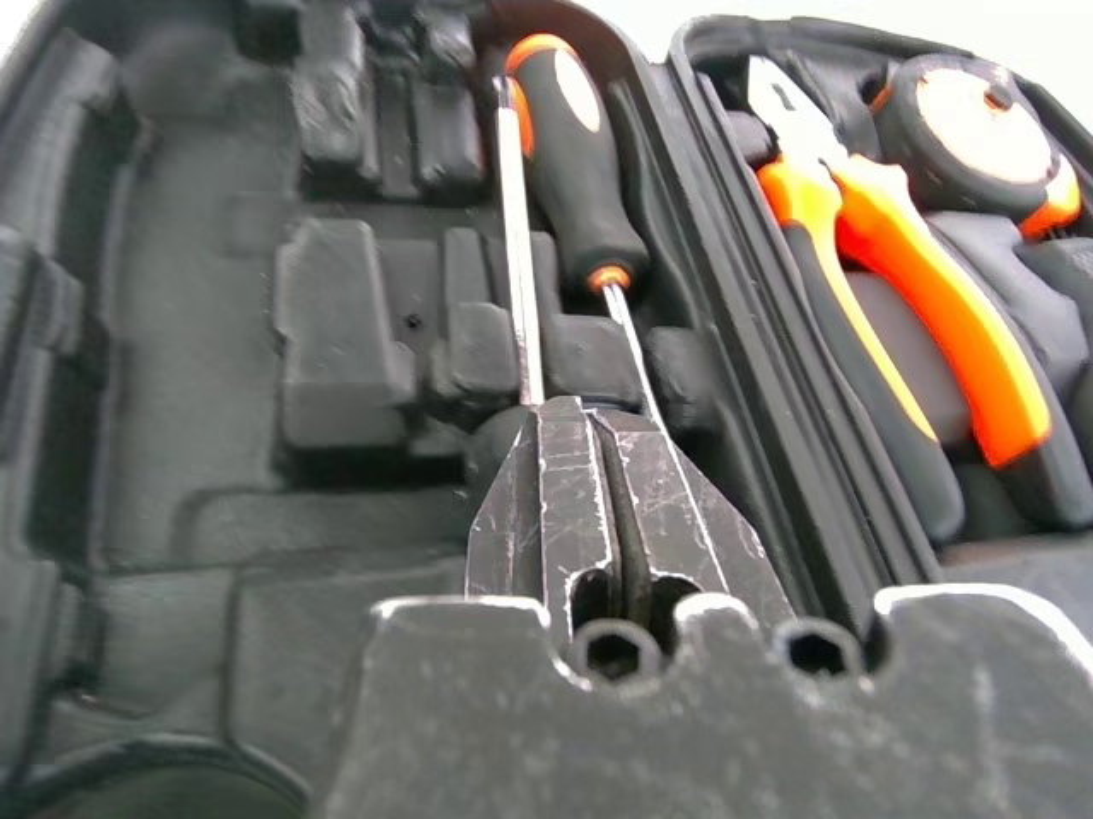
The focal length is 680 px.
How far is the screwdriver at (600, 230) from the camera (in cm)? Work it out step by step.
Actual size ≈ 1.8 cm
Endpoints: (557, 244), (629, 222)
Apparent size = sqrt((629 - 557)^2 + (244 - 222)^2) = 75 px
Depth = focal length * actual size / apparent size = 680 * 1.8 / 75 = 16.3 cm
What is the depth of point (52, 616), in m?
0.096
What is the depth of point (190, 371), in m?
0.133
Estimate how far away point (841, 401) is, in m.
0.136
